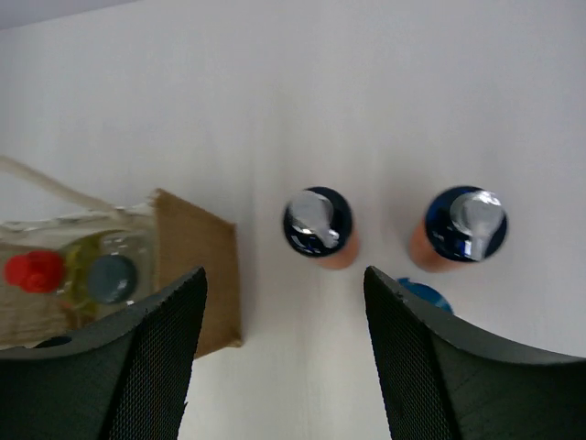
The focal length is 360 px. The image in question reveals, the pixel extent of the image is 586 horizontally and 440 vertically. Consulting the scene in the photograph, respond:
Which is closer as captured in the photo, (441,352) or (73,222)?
(441,352)

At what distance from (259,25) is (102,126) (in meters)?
0.259

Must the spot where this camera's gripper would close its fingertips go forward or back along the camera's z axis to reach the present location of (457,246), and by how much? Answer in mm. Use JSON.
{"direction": "forward", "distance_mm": 92}

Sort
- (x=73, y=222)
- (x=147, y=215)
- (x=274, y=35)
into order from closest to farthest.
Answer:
(x=147, y=215), (x=73, y=222), (x=274, y=35)

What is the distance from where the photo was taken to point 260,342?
1.301 feet

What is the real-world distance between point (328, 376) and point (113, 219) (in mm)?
259

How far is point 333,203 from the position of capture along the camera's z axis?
0.854ft

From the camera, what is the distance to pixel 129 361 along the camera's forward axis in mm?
77

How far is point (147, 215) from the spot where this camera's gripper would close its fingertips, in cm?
18.0

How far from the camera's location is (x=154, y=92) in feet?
1.610

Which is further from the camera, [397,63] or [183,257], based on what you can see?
[397,63]

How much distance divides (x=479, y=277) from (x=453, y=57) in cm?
25.1

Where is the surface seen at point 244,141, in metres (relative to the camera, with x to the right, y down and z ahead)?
(-0.061, -0.101, 0.446)

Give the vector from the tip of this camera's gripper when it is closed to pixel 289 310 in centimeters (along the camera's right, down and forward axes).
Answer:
(0.0, 7.6, 24.7)

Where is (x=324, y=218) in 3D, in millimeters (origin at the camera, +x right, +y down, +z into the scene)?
(20, -3, 227)

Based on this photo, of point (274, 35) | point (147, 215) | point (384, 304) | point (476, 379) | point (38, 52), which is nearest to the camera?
point (476, 379)

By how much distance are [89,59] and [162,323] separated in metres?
0.577

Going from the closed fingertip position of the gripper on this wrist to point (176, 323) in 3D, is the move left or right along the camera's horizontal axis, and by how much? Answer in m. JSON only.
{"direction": "left", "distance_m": 0.031}

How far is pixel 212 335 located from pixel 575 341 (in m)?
0.341

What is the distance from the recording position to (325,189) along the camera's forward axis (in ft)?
0.891

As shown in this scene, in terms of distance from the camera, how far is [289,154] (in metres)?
0.430

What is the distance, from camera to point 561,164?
364mm

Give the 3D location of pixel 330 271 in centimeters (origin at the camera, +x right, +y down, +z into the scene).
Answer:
(4.2, 5.3, 39.4)

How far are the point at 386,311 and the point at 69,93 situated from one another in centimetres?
58.7

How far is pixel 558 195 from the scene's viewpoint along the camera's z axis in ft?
1.179

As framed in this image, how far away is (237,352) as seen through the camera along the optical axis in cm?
40.0

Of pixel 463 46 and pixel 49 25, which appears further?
pixel 49 25
